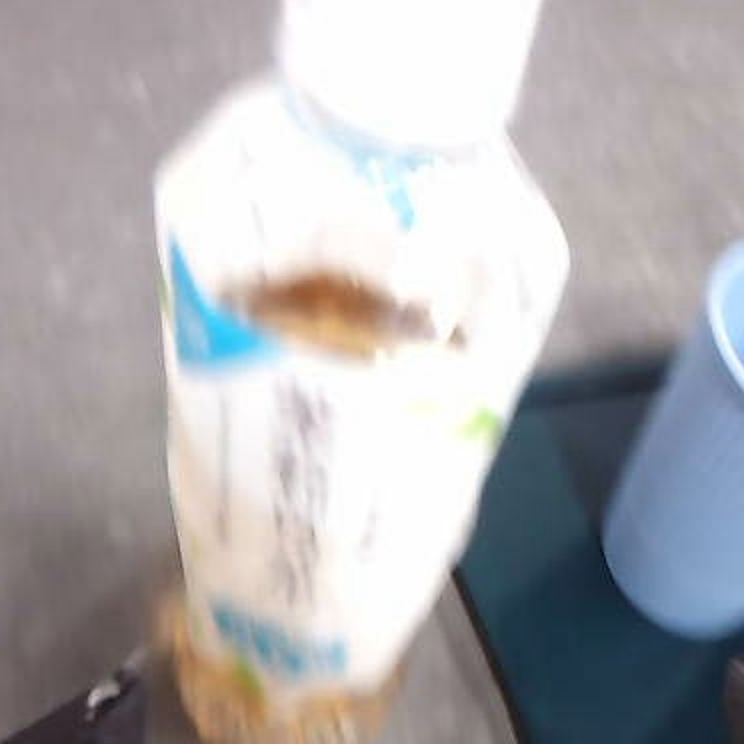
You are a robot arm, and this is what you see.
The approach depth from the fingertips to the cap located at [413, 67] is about 1.0cm.
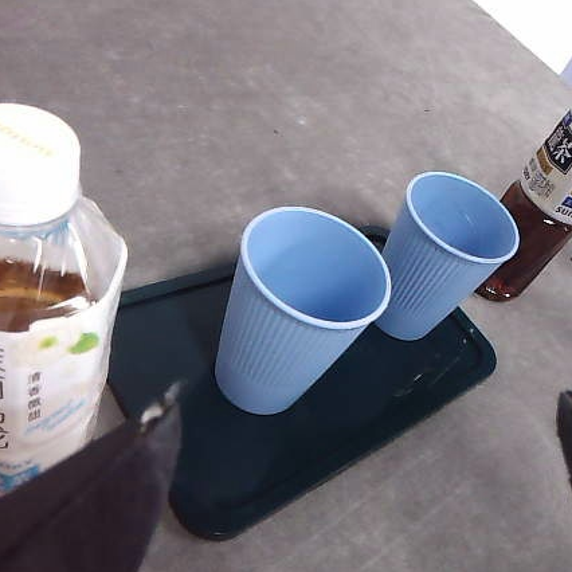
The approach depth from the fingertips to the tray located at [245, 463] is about 18.3cm.
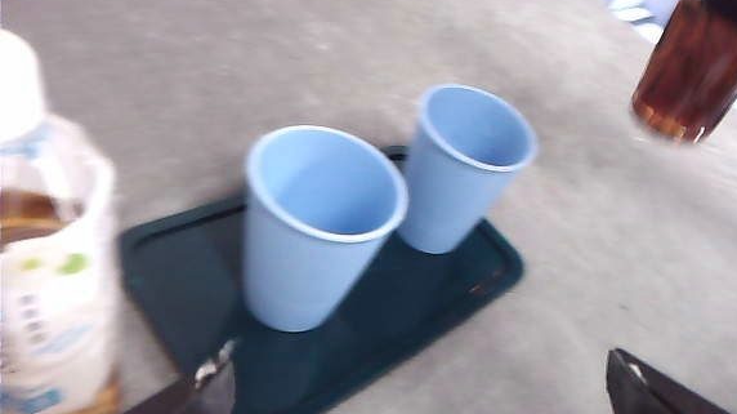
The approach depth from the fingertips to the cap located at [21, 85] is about 5.2cm.
